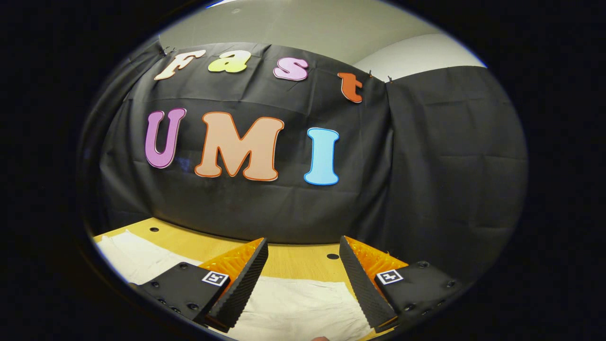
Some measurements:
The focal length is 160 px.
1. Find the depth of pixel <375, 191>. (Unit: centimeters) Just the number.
75.1
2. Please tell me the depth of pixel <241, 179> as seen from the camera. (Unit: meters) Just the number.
0.542
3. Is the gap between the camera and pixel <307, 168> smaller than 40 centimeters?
no
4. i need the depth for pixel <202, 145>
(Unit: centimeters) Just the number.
49.0
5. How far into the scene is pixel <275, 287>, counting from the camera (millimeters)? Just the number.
297
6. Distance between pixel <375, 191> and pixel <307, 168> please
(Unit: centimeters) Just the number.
41.6
